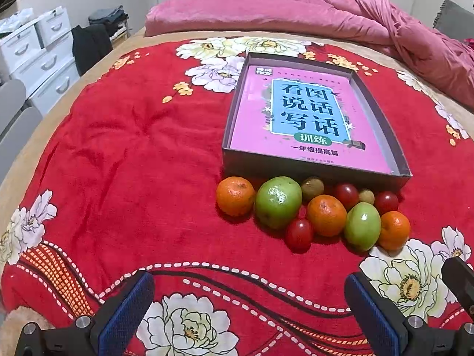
The width across the green apple at pixel (x=279, y=197) works out to 4.3 cm.
The green apple at pixel (x=279, y=197) is at a depth of 21.1 cm.
The red flowered blanket appears at a camera distance of 22.6 cm.
